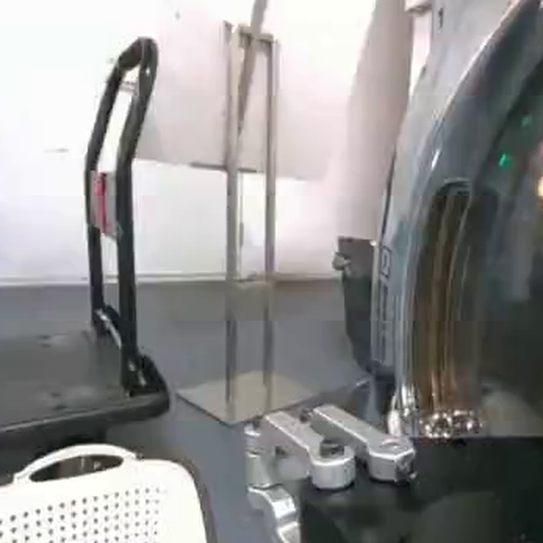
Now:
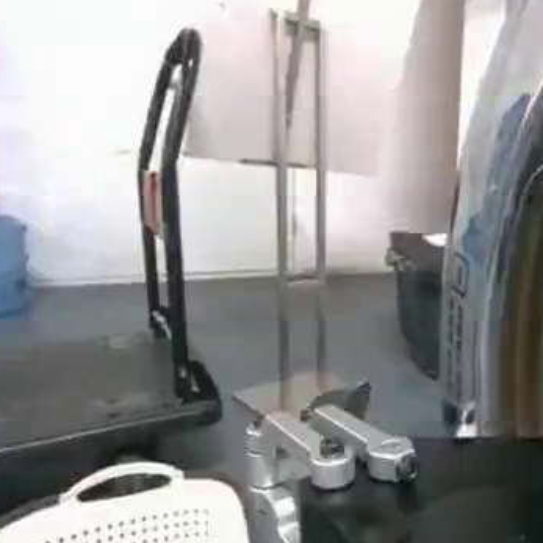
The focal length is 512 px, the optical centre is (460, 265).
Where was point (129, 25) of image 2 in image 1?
[69, 20]
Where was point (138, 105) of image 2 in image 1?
[78, 103]
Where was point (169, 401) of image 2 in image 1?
[116, 394]
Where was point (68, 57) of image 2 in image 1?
[0, 48]
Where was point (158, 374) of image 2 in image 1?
[103, 369]
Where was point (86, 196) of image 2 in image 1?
[18, 194]
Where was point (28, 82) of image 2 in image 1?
out of view
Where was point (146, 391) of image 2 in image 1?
[92, 385]
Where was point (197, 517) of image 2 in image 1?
[149, 496]
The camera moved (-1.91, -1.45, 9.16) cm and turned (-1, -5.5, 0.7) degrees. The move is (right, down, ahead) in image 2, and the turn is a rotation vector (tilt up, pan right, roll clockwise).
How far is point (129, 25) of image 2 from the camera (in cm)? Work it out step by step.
Match in image 1: (69, 20)
Lens distortion: too large to triangulate
Depth ≈ 267.5 cm
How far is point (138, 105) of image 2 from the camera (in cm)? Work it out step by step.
Match in image 1: (78, 103)
Lens distortion: too large to triangulate
Depth ≈ 274.1 cm
